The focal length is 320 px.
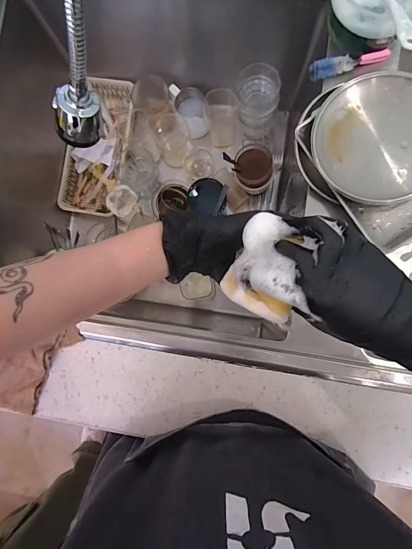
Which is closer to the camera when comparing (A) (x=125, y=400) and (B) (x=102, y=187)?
(A) (x=125, y=400)

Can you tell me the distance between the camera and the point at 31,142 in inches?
24.83

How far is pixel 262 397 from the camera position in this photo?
0.431 meters

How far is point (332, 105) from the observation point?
419 mm

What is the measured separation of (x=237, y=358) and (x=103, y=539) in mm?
249

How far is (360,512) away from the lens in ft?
0.845

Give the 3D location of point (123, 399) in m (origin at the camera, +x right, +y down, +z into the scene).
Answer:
(-0.114, 0.173, 0.443)

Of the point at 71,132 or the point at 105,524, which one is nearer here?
the point at 105,524

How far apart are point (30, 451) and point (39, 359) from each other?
42.08 inches

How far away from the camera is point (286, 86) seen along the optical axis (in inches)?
26.37

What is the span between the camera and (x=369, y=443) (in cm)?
41.6

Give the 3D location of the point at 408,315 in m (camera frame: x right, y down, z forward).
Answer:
(0.148, 0.030, 0.235)

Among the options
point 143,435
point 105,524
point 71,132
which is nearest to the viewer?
point 105,524

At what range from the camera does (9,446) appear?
1.211 meters

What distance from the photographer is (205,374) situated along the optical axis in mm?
437

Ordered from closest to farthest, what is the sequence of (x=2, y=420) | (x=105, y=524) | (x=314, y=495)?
(x=105, y=524) < (x=314, y=495) < (x=2, y=420)

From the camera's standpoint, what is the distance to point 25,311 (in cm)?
22.0

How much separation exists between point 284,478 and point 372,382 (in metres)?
0.193

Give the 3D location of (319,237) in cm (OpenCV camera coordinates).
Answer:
(8.5, -2.7, 23.8)

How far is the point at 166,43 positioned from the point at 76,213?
422 mm

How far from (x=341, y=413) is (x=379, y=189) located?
0.974 ft

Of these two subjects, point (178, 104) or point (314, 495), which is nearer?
point (314, 495)

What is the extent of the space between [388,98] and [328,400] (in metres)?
0.397
